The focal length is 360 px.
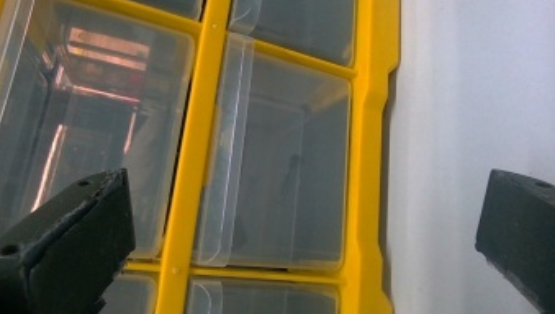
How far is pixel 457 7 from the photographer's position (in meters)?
0.19

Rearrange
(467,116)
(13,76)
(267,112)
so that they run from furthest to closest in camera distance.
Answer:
1. (267,112)
2. (467,116)
3. (13,76)

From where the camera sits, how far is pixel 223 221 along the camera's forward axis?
0.16 meters

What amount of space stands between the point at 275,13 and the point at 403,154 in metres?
0.11

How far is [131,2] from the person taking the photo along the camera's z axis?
16.9cm

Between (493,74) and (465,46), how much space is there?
0.03 metres

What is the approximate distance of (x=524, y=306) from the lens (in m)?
0.13

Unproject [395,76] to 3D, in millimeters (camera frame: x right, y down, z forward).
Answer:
(75, -51, 226)

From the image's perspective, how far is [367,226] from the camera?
0.19 meters

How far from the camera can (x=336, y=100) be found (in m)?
0.21

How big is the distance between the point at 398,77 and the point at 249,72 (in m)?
0.10

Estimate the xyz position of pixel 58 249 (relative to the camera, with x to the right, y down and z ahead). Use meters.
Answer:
(-0.039, 0.016, 0.062)

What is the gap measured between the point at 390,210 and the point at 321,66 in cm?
9.3

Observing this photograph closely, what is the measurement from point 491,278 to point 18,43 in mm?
216

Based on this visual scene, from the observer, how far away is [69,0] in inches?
6.31

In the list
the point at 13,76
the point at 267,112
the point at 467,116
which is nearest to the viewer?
the point at 13,76

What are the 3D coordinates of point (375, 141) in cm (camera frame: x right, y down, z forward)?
(5.7, -0.9, 20.8)

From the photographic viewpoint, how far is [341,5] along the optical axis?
9.04 inches

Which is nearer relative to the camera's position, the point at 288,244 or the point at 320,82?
the point at 288,244

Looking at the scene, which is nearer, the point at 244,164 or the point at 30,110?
the point at 30,110

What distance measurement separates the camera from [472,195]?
15.8 cm

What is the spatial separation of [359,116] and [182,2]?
11.6 cm

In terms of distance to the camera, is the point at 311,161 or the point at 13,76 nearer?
the point at 13,76
